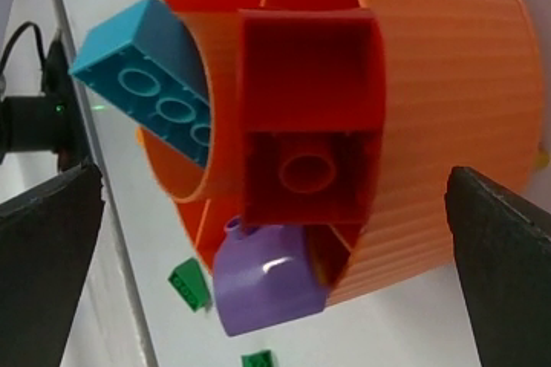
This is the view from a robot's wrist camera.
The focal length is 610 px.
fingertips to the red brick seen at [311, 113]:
22 millimeters.
